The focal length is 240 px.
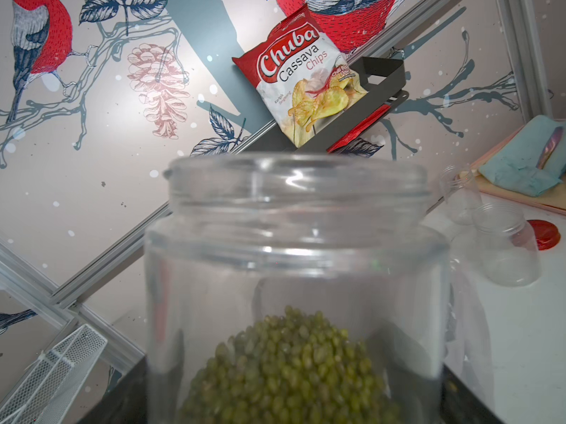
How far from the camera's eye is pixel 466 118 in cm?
65.4

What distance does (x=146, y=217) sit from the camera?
0.53 metres

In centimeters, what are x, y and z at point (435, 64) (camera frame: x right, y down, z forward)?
(38.1, -34.7, 59.5)

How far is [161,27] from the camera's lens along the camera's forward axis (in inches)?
17.84

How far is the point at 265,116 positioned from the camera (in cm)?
54.1

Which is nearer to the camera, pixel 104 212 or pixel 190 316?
pixel 190 316

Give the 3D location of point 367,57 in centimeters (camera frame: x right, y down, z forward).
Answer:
(17.1, -29.5, 48.2)

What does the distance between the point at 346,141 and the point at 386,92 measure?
10.1 cm

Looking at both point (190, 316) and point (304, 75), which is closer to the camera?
point (190, 316)

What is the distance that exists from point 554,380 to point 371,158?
0.47 meters

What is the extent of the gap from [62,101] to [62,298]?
0.37m

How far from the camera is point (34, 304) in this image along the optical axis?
47.8cm

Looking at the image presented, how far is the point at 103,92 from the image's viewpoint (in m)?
0.46

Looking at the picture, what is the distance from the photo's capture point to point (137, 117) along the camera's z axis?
0.48 metres

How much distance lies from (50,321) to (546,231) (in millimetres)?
978

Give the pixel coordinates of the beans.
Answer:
[294, 366]

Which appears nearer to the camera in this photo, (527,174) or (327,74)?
(327,74)

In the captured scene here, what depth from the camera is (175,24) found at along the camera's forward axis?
457 millimetres
